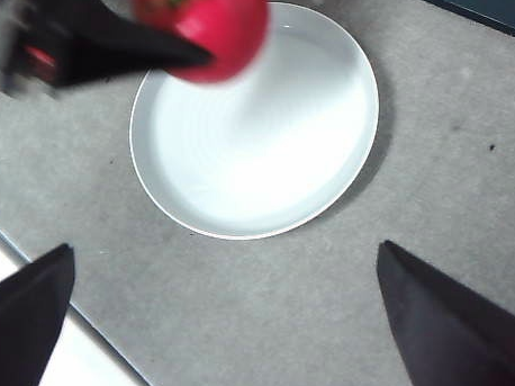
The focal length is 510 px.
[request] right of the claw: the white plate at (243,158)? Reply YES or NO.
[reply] YES
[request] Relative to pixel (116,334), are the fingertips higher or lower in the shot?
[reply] higher
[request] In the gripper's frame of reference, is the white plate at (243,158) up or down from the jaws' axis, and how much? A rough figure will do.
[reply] down by 0.08 m
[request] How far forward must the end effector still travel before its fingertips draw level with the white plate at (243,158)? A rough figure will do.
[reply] 0.24 m
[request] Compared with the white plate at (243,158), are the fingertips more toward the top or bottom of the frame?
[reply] bottom
